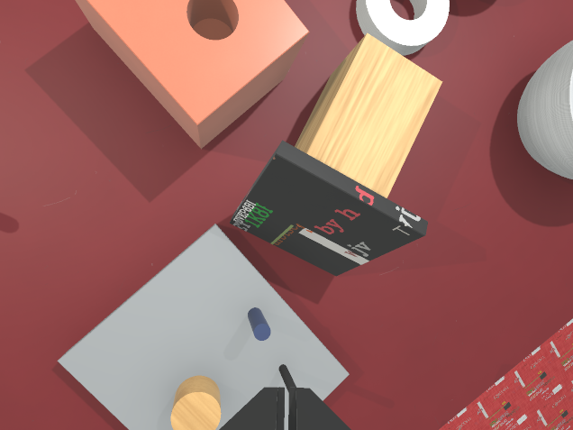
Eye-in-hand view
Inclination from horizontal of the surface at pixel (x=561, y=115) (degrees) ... 89 degrees
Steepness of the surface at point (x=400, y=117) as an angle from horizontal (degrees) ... 0 degrees
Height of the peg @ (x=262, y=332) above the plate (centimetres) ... 4.0 centimetres
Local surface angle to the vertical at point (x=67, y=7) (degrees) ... 90 degrees
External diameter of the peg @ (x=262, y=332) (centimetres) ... 1.1 centimetres
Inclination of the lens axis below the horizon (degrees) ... 79 degrees
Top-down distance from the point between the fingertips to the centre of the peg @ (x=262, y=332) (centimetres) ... 2.5 centimetres
